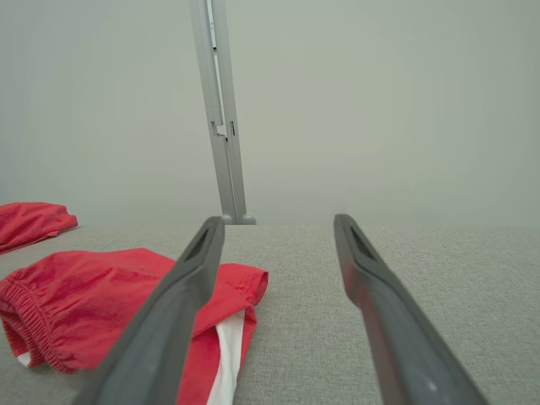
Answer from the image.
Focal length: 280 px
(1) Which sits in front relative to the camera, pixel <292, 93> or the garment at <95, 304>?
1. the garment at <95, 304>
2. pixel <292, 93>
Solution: 1.
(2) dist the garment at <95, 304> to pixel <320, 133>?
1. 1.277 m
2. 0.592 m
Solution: 2.
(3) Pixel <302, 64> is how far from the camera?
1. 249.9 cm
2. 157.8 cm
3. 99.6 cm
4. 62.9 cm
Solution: 4.
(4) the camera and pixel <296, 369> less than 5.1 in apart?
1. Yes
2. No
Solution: 2.
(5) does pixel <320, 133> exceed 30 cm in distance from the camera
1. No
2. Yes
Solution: 2.
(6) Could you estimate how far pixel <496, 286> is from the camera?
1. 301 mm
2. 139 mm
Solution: 1.
